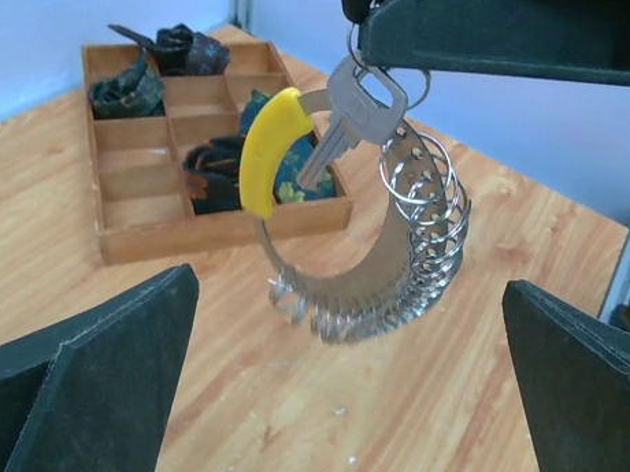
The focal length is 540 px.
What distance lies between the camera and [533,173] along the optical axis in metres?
0.79

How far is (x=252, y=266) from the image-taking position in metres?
0.57

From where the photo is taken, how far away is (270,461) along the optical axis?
43.4cm

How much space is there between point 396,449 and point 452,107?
537 mm

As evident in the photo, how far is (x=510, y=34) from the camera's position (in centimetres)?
13.8

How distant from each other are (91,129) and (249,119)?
17.5 cm

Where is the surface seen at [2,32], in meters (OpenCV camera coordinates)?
(-0.366, -0.239, 0.638)

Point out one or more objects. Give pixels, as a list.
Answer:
- small rings (430, 201)
- keyring (371, 286)
- yellow sleeve (270, 148)

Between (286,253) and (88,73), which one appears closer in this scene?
(286,253)

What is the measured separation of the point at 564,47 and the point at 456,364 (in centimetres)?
42.0

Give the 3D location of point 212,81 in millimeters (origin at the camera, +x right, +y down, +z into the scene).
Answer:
(-134, -205, 711)

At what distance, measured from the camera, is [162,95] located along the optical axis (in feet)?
2.16

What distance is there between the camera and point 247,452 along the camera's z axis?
0.44 meters

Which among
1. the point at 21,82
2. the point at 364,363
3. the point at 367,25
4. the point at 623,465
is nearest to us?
the point at 623,465

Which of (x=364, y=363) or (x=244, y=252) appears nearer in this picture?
(x=364, y=363)

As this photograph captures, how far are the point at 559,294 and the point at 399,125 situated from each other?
20.67 inches

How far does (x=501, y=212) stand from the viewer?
0.68 metres

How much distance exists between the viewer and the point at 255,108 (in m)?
0.63
